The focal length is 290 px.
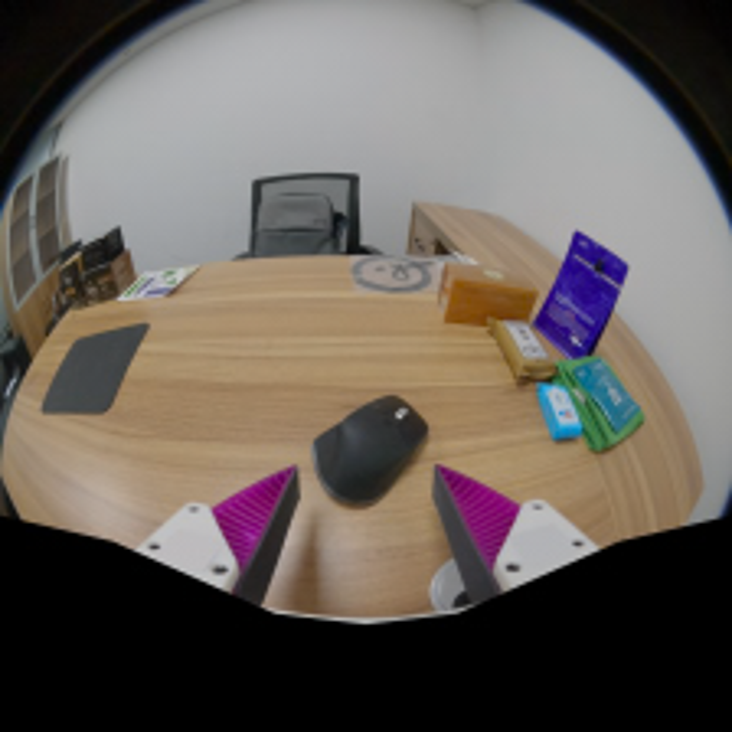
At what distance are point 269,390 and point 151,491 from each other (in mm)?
184

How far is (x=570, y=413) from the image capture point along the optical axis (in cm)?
27.9

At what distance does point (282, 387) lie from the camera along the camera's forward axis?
1.056ft

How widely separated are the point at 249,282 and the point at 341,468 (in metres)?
0.427

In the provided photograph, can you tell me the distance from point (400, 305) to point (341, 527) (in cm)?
35.3

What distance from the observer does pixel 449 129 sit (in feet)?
3.739

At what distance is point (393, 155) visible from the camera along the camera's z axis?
1275mm

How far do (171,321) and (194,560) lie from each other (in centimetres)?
46.6

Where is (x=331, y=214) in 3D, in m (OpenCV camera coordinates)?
(-0.122, -0.528, 0.899)

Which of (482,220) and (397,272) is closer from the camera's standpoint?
(397,272)

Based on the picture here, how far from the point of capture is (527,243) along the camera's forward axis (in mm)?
899

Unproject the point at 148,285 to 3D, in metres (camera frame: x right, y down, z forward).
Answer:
(-0.518, -0.188, 0.511)

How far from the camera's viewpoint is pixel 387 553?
0.640ft

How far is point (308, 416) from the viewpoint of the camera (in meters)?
0.294

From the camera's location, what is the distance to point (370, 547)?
0.199 meters

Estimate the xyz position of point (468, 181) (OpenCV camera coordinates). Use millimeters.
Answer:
(609, -1092, 1364)

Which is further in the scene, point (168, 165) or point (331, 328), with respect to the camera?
point (168, 165)

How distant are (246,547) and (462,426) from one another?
259 mm

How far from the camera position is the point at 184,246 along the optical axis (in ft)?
5.002

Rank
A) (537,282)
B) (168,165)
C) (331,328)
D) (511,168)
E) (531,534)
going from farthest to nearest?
(168,165), (511,168), (537,282), (331,328), (531,534)

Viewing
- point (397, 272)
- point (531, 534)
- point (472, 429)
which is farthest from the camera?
point (397, 272)

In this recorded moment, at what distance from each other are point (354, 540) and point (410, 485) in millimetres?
73

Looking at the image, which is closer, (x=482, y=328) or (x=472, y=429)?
(x=472, y=429)
